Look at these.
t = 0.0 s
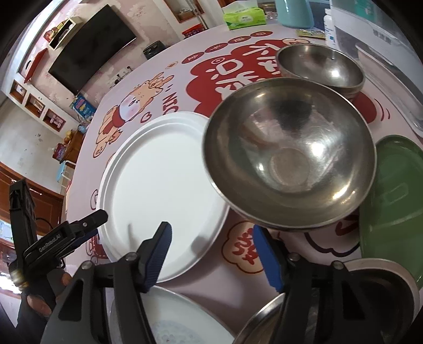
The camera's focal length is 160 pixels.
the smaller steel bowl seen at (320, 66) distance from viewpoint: 12.8 centimeters
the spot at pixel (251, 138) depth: 11.5 centimeters
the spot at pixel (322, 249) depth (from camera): 10.7 centimeters
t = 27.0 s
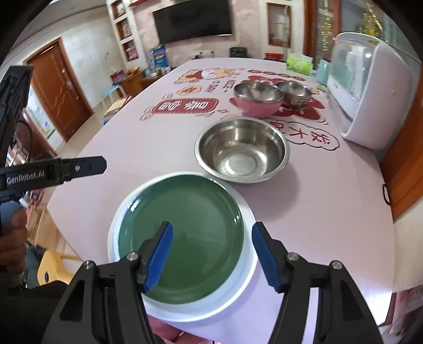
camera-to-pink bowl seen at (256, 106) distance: 31.2 centimeters
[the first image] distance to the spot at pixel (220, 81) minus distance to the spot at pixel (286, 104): 12.9 centimeters
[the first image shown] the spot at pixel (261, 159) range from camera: 11.7 centimeters
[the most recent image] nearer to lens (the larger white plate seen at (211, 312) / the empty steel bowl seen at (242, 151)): The larger white plate
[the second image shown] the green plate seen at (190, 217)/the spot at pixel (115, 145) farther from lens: The spot at pixel (115, 145)
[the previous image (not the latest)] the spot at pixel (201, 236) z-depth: 14.1 centimeters
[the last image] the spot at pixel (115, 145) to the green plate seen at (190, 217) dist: 33.5 centimeters
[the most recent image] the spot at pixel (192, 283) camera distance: 15.8 centimeters
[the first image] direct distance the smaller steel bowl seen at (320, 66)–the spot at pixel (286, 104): 11.3 centimeters
